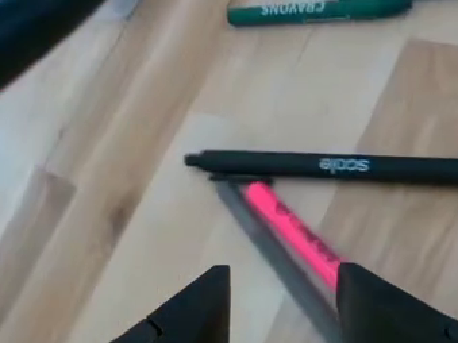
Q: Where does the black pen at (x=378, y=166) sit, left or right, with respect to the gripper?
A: right
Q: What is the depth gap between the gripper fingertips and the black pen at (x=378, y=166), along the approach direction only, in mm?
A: around 61 mm
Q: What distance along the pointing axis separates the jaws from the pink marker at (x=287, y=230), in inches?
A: around 2.4 in
